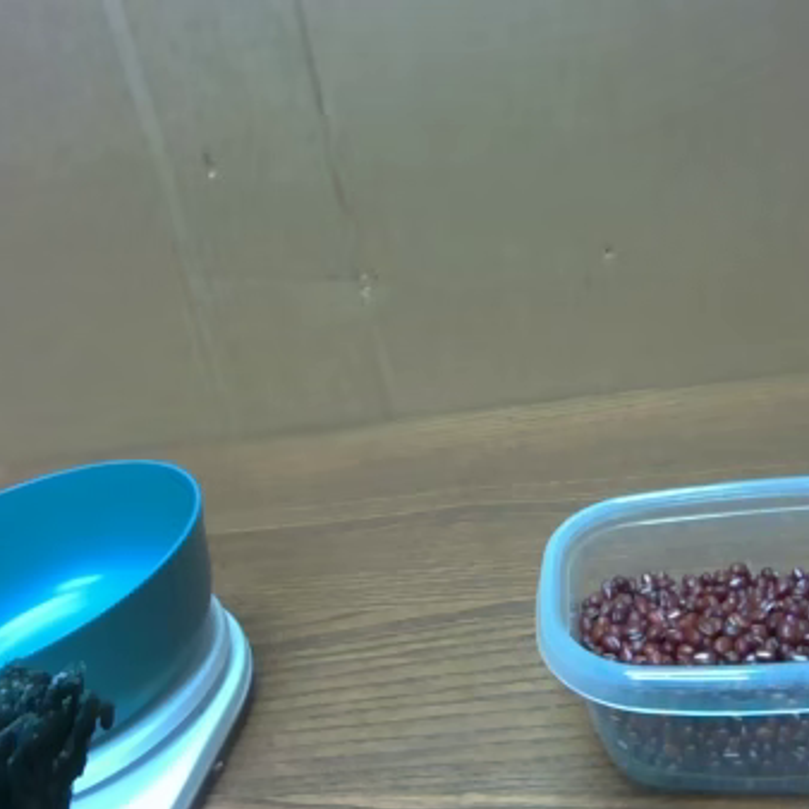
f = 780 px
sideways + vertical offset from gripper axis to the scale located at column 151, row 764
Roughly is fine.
left 131 millimeters and down 189 millimeters
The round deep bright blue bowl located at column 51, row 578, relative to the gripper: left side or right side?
left
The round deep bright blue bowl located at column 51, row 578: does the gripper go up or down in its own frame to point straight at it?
down
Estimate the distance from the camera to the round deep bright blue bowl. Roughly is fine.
409 millimeters
